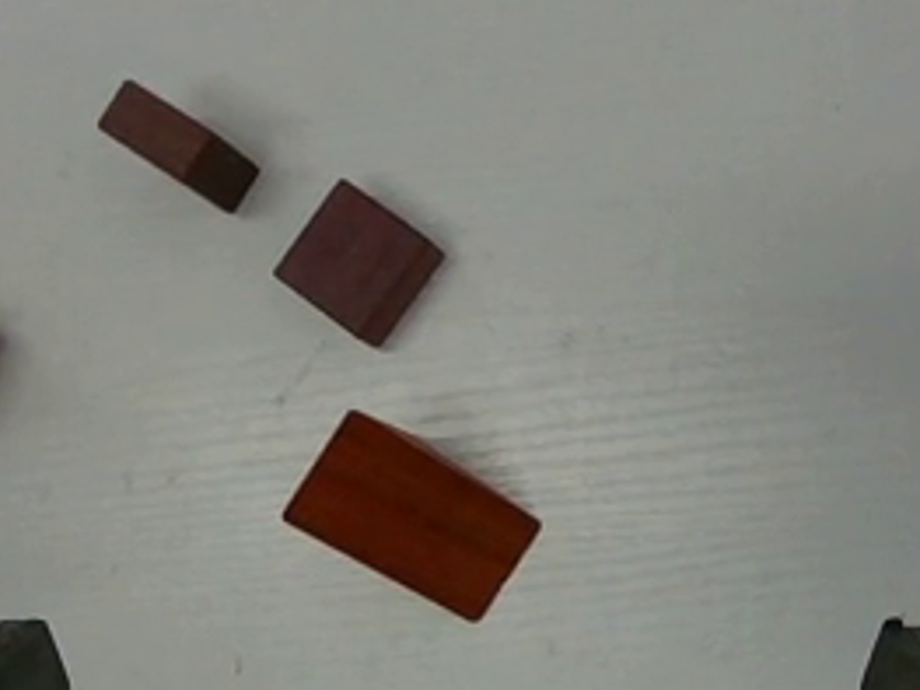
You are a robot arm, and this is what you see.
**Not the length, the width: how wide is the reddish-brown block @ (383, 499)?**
2.9 cm.

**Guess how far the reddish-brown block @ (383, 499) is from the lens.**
31.1 cm.

